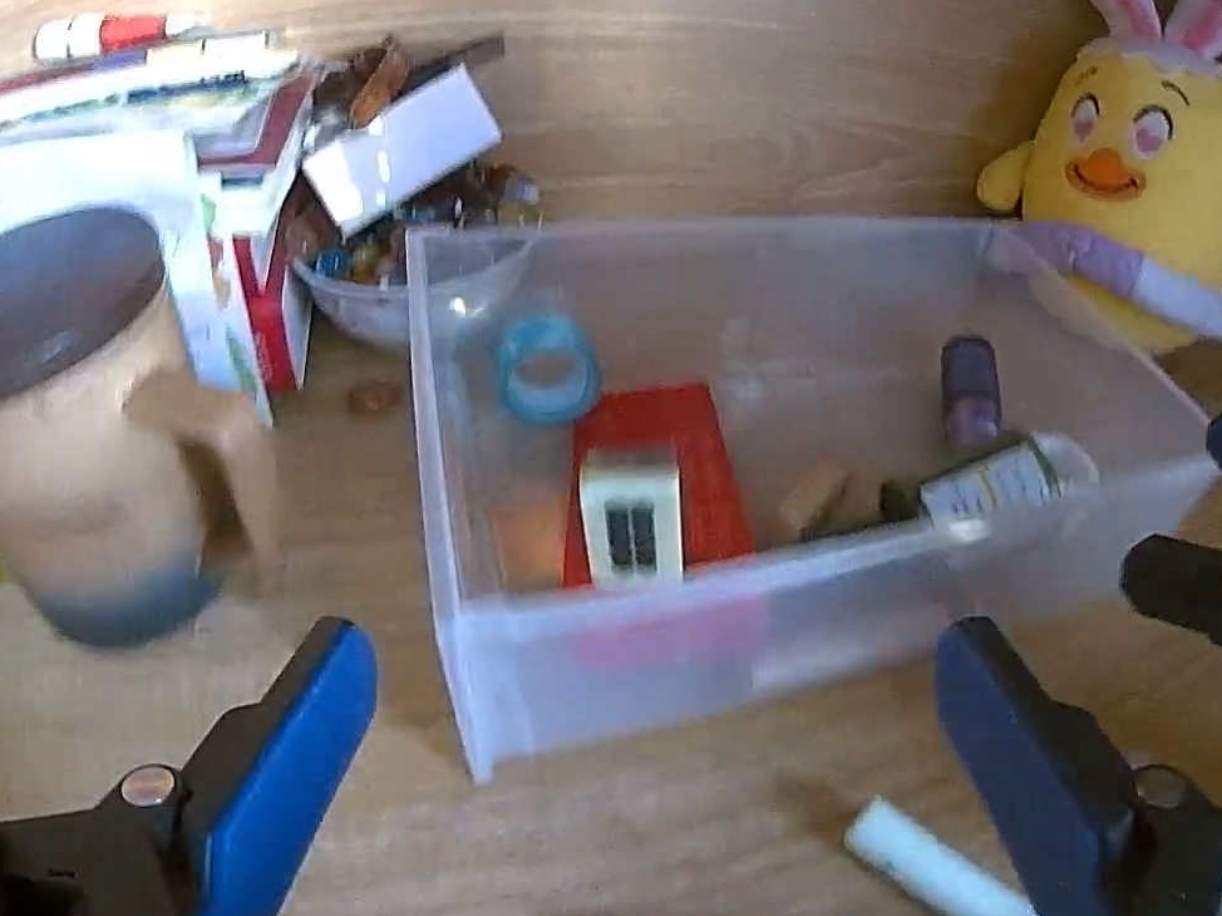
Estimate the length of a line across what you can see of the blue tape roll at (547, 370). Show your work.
Physical span ≈ 4.2 cm
Opposite edges: (541, 313), (552, 426)
Span in pixels = √((552 - 541)² + (426 - 313)²) = 114 px
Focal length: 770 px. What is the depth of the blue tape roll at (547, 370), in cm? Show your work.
Depth = focal length × physical span / span in pixels = 770 × 4.2 / 114 = 28.4 cm
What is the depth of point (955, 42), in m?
0.377
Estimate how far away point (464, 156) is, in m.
0.277
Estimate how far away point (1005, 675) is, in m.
0.087
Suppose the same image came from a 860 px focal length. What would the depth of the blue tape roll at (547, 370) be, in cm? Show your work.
Depth = focal length × physical span / span in pixels = 860 × 4.2 / 114 = 31.7 cm
